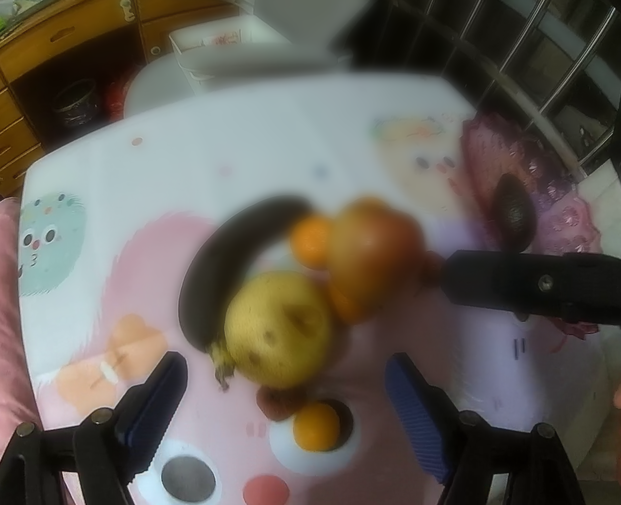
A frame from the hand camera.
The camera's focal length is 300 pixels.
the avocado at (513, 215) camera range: 25cm.
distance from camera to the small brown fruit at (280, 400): 17cm.
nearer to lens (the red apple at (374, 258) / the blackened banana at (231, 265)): The red apple.
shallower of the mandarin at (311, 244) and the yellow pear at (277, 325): The yellow pear.
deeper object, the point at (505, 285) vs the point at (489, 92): The point at (489, 92).
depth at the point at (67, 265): 20cm.
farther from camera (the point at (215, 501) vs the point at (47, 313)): The point at (47, 313).
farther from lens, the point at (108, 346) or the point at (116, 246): The point at (116, 246).
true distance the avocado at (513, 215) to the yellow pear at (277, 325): 25cm.
